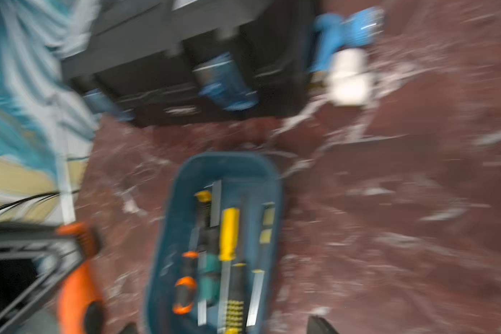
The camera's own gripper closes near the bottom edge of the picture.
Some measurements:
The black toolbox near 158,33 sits 11 in from the gripper's fingertips.
